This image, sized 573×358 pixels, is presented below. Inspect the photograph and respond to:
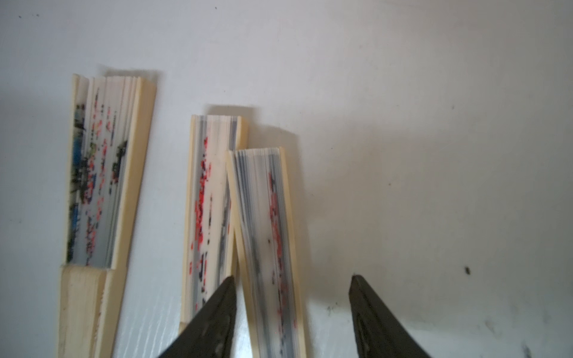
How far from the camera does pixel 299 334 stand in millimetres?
106

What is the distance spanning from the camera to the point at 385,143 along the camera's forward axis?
116 mm

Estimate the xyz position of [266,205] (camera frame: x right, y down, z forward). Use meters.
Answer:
(-0.012, 0.014, 0.106)

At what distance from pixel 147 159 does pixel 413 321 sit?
0.577ft

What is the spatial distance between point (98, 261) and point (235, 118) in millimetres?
113

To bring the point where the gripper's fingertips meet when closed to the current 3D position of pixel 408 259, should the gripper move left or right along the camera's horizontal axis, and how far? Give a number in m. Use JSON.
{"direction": "right", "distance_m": 0.064}

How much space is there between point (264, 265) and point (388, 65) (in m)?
0.130

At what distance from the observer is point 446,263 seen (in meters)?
0.107

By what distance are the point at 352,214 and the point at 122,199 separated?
5.32 inches

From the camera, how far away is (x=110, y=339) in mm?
116

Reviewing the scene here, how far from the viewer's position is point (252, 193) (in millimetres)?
104

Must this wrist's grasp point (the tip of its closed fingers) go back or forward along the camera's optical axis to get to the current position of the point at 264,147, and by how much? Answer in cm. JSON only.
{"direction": "forward", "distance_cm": 2.5}

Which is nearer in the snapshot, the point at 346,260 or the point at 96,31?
the point at 346,260

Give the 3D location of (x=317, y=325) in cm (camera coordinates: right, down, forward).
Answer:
(1.5, 7.6, 10.9)

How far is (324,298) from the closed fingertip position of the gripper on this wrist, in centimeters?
2.7

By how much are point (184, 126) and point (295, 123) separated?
0.069 metres

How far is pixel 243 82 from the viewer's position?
4.96 inches

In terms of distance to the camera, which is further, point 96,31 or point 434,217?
point 96,31

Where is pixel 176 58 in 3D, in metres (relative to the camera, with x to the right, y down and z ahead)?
(-0.074, -0.072, 0.131)

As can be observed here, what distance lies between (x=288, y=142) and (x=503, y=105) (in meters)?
0.124

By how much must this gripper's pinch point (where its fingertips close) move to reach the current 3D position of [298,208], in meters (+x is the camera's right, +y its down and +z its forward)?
(0.005, -0.033, 0.020)

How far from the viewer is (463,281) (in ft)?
0.347

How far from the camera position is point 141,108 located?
12.4 cm

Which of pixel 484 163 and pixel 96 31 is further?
pixel 96 31

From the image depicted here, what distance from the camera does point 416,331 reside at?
10.5 centimetres
